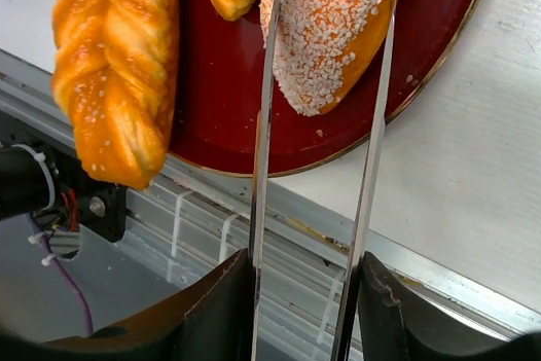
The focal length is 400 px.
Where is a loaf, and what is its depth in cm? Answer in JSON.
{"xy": [114, 14], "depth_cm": 23.6}
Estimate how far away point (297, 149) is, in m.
0.260
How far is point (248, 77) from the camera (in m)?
0.262
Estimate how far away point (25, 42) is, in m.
0.356
